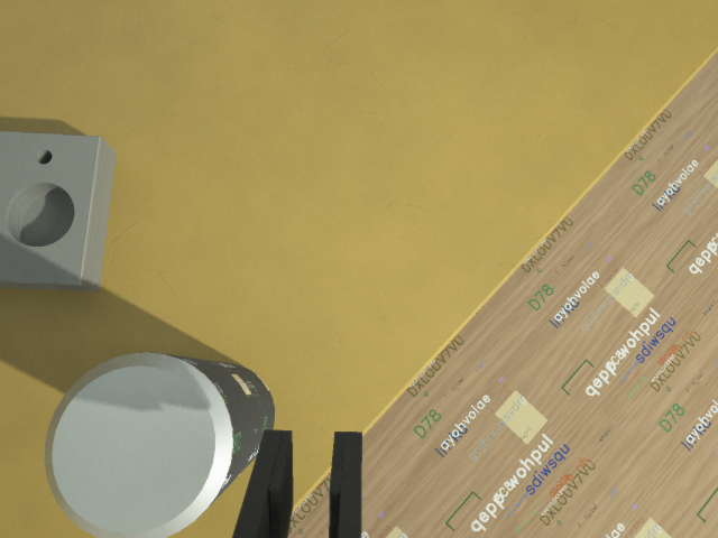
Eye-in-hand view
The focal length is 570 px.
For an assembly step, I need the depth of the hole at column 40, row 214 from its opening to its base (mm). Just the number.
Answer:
16
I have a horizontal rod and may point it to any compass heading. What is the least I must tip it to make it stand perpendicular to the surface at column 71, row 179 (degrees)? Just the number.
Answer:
90
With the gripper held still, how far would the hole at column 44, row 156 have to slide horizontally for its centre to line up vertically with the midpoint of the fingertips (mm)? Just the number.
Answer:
194
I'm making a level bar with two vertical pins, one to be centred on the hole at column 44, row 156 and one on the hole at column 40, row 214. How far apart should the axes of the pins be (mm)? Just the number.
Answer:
30
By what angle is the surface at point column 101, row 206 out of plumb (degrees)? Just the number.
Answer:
0
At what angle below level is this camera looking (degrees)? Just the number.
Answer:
79
